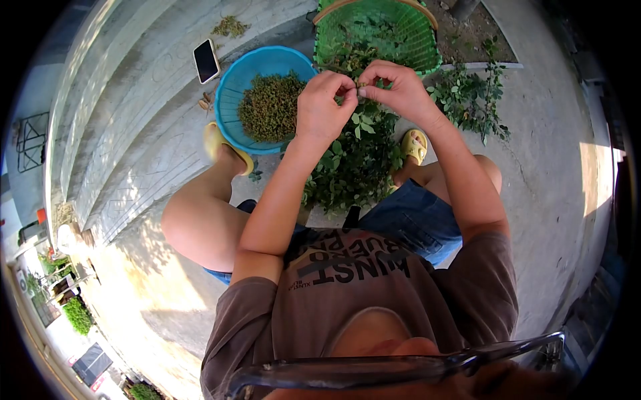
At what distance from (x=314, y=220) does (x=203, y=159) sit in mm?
549

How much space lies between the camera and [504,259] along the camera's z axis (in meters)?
0.190

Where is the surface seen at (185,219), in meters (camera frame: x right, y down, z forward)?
(-0.215, 0.018, 0.290)

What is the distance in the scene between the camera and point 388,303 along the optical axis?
230 mm

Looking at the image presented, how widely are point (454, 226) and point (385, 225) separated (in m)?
0.165

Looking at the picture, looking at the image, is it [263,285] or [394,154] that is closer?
[263,285]

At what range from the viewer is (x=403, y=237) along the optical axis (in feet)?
1.325

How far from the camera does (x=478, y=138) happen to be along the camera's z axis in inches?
26.81

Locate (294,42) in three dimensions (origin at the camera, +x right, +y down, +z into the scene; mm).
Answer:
(-75, -594, 554)

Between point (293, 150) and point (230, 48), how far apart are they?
0.516 metres

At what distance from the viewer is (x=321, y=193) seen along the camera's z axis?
0.773 metres

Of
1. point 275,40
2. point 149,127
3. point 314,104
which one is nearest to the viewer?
point 314,104

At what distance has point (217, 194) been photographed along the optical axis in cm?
39.3

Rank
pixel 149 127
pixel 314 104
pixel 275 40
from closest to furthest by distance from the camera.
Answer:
pixel 314 104 → pixel 275 40 → pixel 149 127

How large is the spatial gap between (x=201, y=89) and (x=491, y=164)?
916 millimetres

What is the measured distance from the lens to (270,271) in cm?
29.3

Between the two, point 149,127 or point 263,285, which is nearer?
point 263,285

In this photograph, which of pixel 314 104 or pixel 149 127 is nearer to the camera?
pixel 314 104

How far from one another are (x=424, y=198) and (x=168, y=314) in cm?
222.4

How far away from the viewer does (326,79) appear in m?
0.231

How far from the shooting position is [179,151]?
0.757m

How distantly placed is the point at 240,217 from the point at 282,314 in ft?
0.782

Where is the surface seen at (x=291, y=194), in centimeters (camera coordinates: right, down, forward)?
(-3.8, -2.1, 31.3)
